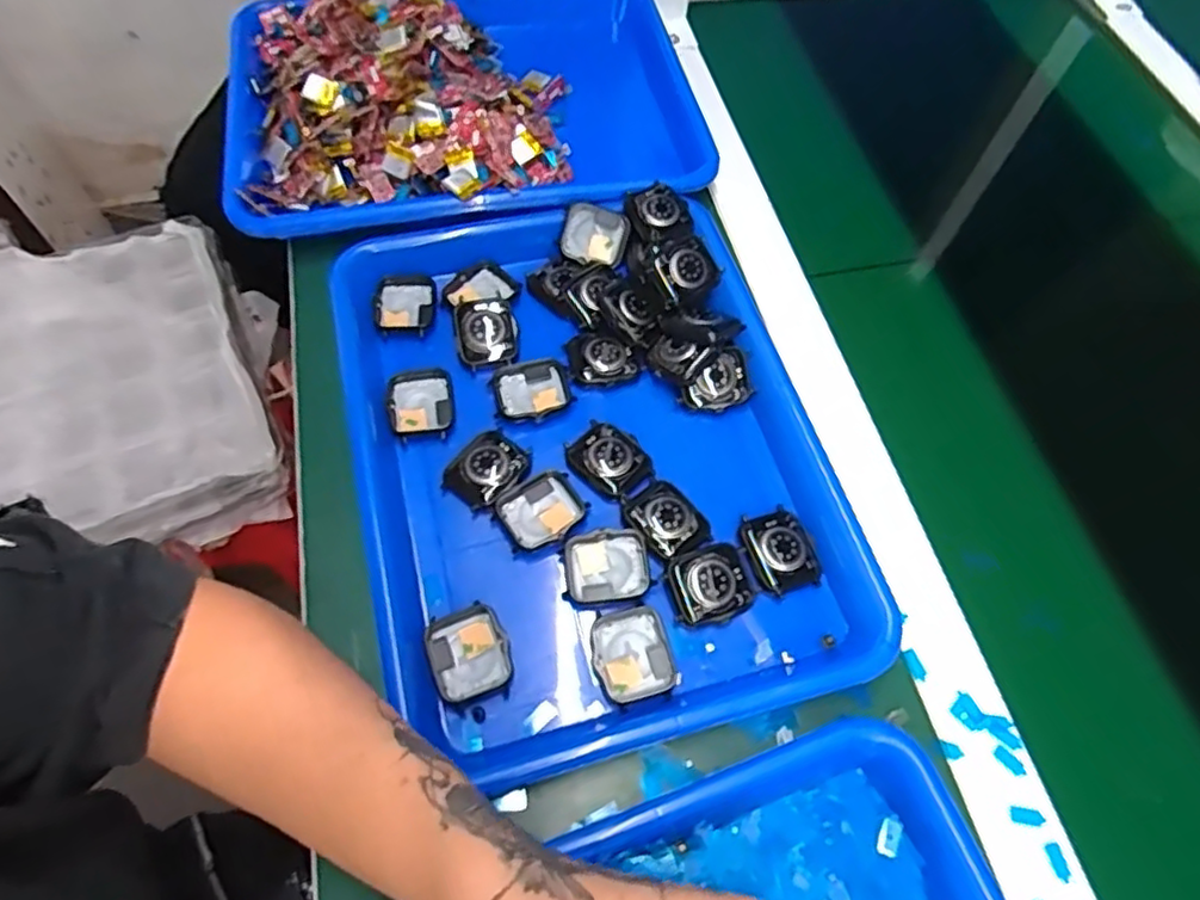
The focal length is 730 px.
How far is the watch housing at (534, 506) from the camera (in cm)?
40.4
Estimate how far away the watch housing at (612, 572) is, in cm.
38.3
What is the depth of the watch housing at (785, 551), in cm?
39.6
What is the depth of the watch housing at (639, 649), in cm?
36.3
